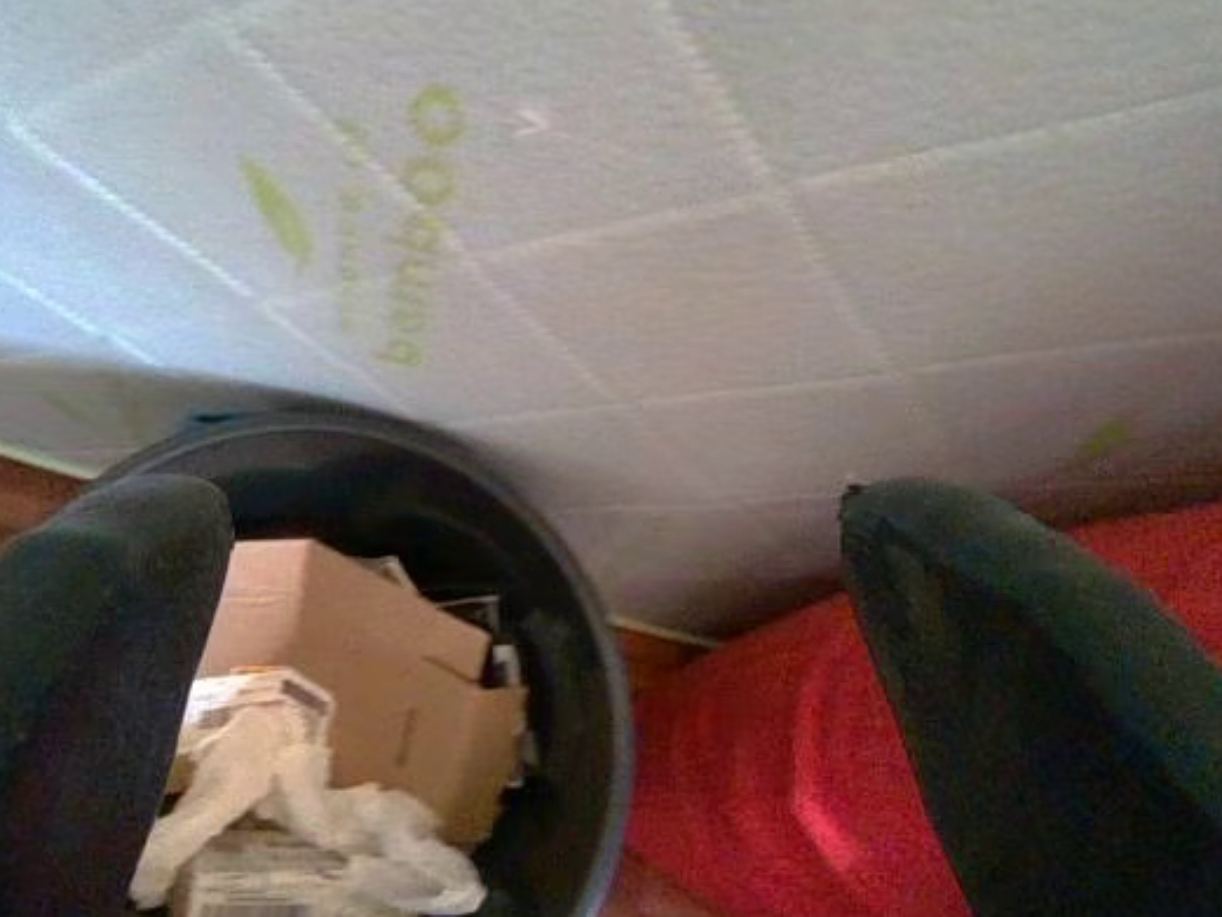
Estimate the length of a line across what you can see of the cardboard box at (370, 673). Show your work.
Actual size ≈ 9.7 cm
Endpoints: (333, 744), (414, 593)
Apparent size = √((414 − 333)² + (744 − 593)²) = 171 px
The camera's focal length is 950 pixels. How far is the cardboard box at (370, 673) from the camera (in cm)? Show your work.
Distance from the camera = focal length × actual size ÷ apparent size = 950 × 9.7 ÷ 171 = 53.9 cm
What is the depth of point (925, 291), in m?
0.276
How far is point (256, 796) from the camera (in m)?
0.518
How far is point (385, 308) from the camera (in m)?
0.361
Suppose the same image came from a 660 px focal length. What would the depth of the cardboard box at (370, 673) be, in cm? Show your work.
Distance from the camera = focal length × actual size ÷ apparent size = 660 × 9.7 ÷ 171 = 37.4 cm
